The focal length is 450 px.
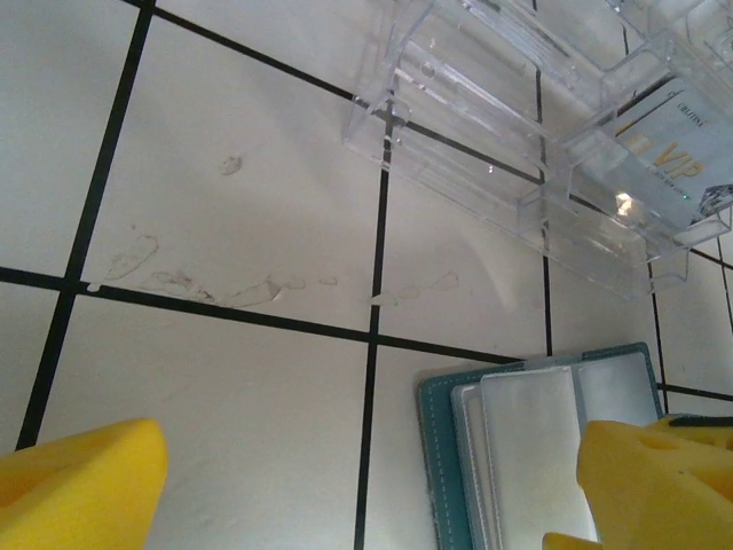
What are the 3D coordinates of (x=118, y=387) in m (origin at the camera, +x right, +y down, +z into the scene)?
(-0.069, 0.031, 0.126)

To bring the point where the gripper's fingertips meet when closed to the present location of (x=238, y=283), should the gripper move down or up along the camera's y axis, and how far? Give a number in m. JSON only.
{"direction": "up", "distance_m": 0.032}

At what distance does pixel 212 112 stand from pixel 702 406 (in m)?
0.32

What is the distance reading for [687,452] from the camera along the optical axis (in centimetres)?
7.6

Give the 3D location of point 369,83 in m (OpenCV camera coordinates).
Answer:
(0.002, -0.085, 0.198)

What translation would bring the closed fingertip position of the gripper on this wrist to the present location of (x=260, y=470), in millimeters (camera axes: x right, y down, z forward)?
(-34, 26, 47)

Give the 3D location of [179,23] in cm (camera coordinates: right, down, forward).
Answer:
(-6.6, -9.0, 15.9)

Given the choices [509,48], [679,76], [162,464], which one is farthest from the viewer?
[509,48]

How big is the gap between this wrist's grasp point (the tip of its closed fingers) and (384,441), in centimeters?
7.5

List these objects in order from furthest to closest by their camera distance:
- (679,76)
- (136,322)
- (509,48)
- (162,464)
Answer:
(509,48)
(679,76)
(136,322)
(162,464)

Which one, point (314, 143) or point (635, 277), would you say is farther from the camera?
point (635, 277)

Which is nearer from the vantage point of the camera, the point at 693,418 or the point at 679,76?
the point at 693,418

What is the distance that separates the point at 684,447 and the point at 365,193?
13.6 cm

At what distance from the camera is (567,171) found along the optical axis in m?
0.26

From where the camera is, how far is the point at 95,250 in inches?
5.15

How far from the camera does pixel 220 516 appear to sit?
0.13 metres

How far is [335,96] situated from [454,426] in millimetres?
141

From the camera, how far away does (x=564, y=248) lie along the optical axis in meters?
0.24

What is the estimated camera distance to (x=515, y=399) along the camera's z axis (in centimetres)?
18.7

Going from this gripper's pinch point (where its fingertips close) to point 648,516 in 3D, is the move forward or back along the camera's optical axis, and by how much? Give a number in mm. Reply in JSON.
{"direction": "back", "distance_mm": 20}

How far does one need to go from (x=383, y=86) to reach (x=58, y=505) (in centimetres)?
18.9

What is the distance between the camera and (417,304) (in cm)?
18.5

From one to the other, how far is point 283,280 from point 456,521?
0.358 ft

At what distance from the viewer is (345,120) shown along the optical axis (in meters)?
0.19

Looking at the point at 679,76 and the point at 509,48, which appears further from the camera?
the point at 509,48

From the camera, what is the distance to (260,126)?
0.17m

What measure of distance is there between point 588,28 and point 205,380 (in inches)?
13.24
